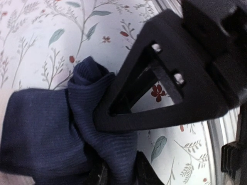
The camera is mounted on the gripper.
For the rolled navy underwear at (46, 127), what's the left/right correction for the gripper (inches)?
left by 2.1 inches
